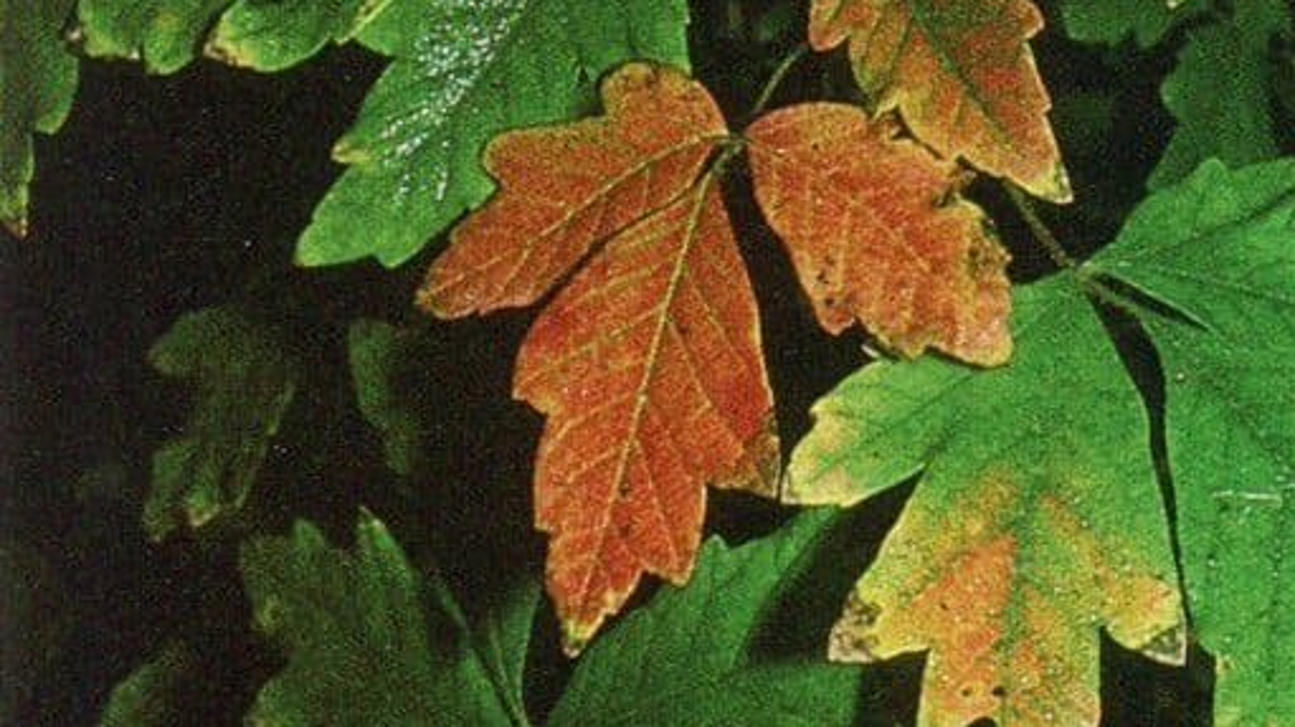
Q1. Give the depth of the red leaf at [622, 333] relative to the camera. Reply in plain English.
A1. The distance from the camera to the red leaf at [622, 333] is 254mm.

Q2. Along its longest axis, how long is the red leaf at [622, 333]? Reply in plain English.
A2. The actual length of the red leaf at [622, 333] is close to 42mm.

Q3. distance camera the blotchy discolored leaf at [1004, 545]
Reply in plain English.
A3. From the look of it, the blotchy discolored leaf at [1004, 545] is 258mm from the camera.

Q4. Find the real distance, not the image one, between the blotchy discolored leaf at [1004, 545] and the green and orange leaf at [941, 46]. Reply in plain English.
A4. Straight-line distance, the blotchy discolored leaf at [1004, 545] to the green and orange leaf at [941, 46]: 42mm.

